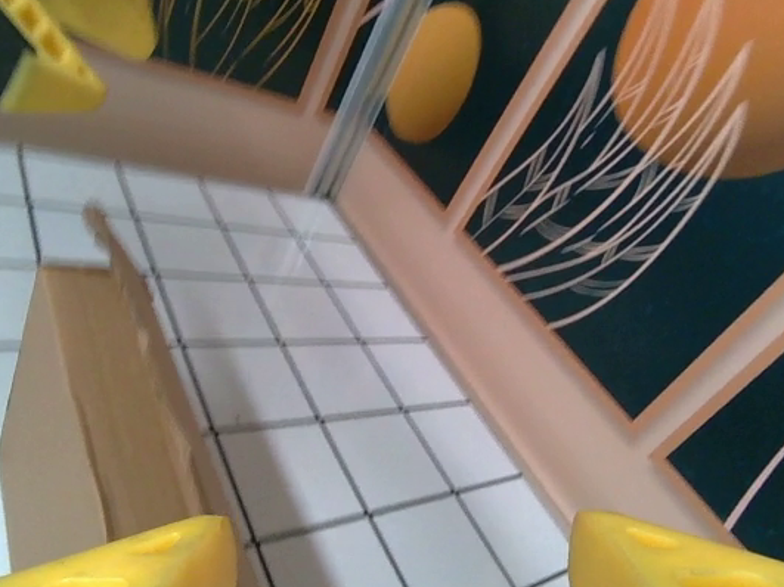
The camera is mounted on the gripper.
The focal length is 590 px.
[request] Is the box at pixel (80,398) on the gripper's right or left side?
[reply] left
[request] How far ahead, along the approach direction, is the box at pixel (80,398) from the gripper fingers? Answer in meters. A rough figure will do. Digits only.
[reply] 0.14
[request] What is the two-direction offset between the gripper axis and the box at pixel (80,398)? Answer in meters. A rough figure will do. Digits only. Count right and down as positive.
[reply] [-0.13, 0.06]
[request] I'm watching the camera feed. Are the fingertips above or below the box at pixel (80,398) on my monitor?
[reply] below
